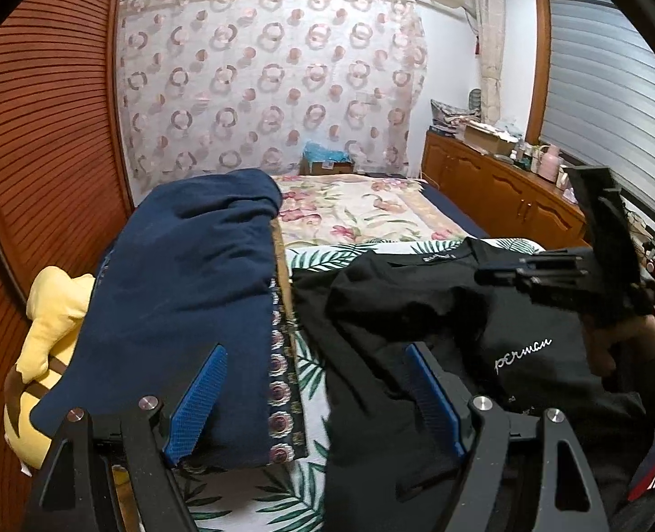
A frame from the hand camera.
please estimate depth for the point at (233, 409)
Answer in metres.

About 0.121 metres.

ok so the point at (95, 131) and the point at (330, 289), which one is further away from the camera in this shot

I think the point at (95, 131).

Looking at this photo, what's the depth of the point at (191, 296)? Answer in metres.

I'd say 0.171 metres.

Estimate how far from the lens the point at (407, 258) is. Answer in metres.

The point at (407, 258) sits about 0.355 metres away.

What's the depth to the point at (531, 178)? Answer in metres.

It's 1.236 metres away.

What distance separates the point at (190, 491) from the camera? Answer in metres.

Close to 0.124 metres.

